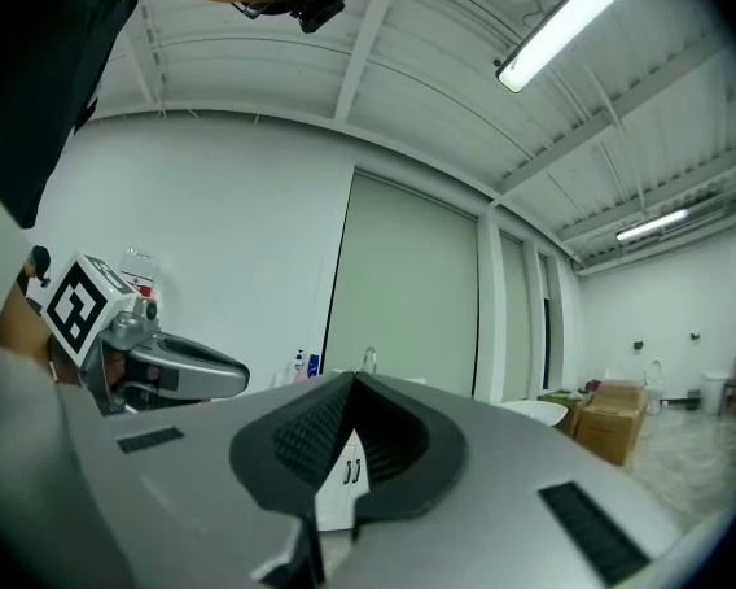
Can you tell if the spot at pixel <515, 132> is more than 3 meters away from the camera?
nope
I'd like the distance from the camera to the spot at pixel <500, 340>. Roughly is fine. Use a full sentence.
The depth of the spot at pixel <500, 340> is 171 centimeters.
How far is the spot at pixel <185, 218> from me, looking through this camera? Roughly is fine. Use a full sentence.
In camera coordinates, the spot at pixel <185, 218> has a depth of 97 centimeters.
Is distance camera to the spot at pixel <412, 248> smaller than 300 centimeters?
yep
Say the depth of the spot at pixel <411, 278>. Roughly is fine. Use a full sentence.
From the viewpoint of this photo, the spot at pixel <411, 278> is 165 centimeters away.
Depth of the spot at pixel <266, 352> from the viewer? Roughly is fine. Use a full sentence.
Measured from the camera, the spot at pixel <266, 352> is 104 centimeters away.
